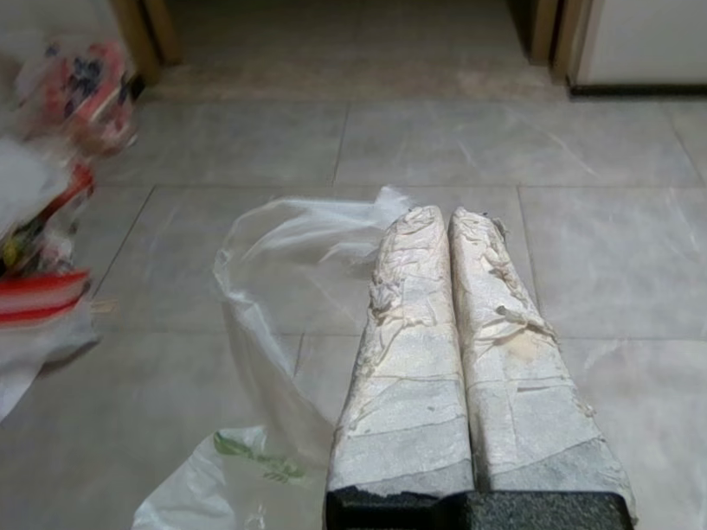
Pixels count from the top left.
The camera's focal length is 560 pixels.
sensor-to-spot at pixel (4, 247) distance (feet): 3
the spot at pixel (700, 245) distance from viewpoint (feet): 3
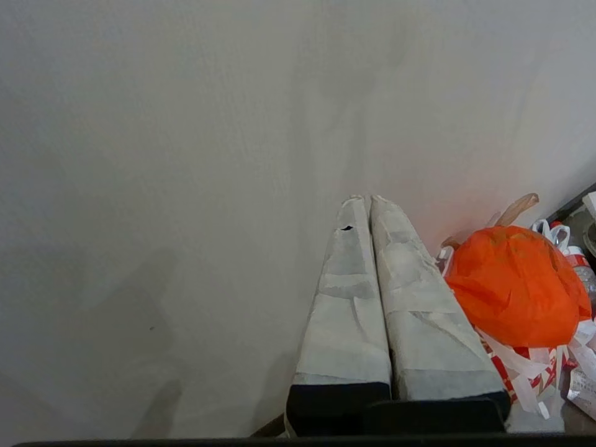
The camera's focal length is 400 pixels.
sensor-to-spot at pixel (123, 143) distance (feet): 1
